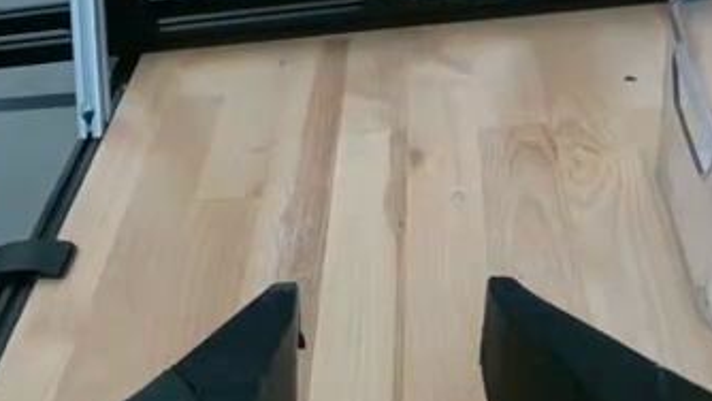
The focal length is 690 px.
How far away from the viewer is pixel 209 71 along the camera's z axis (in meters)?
0.56

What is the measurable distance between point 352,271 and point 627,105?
0.22 metres

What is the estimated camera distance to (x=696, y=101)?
0.33 metres

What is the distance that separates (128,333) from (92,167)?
0.16 m

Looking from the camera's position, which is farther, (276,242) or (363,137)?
(363,137)

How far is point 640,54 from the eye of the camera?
1.617 ft

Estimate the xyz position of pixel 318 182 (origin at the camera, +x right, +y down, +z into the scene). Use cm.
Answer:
(-2.5, -1.2, 44.9)

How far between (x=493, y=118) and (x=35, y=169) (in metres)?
1.74

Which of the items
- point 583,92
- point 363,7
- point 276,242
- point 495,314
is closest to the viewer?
point 495,314

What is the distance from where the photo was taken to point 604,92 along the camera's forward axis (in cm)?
47.0

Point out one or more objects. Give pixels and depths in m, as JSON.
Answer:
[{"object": "black frame rail", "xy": [269, 5], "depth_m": 0.589}]

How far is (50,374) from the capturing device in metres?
0.37

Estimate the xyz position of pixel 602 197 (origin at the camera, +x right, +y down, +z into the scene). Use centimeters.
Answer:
(14.2, -0.2, 40.8)

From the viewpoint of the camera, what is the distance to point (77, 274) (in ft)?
1.38

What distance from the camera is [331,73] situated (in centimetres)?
52.9

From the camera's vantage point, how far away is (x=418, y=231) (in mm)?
408

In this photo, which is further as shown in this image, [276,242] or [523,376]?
[276,242]

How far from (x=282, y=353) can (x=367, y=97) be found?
0.43 m
